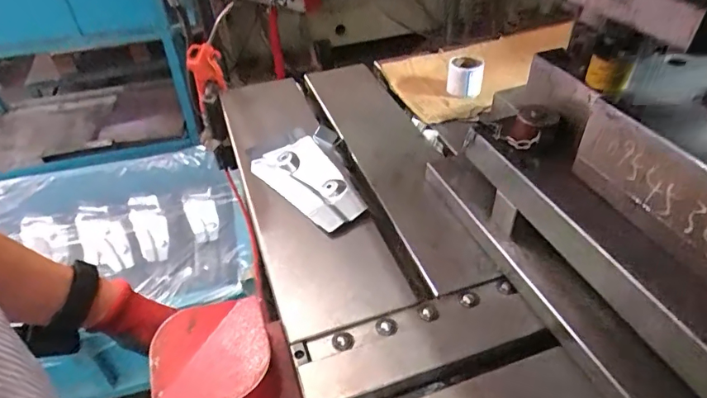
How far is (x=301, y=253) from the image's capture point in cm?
61.9

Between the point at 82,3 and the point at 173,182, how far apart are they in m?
0.788

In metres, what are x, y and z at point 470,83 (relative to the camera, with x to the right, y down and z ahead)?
(0.227, -0.224, 0.927)

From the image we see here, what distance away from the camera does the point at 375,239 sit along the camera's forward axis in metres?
0.631

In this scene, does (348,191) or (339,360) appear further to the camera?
(348,191)

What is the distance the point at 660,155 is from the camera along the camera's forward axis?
1.347 feet

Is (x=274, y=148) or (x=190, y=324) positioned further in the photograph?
(x=274, y=148)

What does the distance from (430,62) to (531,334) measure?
597 mm

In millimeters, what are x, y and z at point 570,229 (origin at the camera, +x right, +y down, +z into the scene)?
(214, 31, 472)

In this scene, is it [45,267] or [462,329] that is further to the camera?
[462,329]

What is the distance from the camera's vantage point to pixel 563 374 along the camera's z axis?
45.6cm

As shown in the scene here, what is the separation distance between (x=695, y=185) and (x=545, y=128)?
0.602ft

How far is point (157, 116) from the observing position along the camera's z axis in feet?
8.293

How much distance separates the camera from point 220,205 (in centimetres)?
167.3

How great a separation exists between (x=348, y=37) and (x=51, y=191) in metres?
1.717

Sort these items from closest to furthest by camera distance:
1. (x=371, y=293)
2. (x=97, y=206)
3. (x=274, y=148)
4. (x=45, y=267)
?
(x=45, y=267)
(x=371, y=293)
(x=274, y=148)
(x=97, y=206)

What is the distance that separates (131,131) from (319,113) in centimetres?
196.3

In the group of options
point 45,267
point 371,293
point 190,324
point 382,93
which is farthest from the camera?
point 382,93

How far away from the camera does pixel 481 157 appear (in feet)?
1.950

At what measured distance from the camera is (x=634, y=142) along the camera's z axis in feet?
1.407

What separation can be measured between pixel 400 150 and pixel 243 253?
0.726m

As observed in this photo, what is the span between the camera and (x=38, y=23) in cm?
179.9

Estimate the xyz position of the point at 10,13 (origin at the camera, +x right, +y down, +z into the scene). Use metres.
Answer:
(-1.266, -0.684, 1.761)
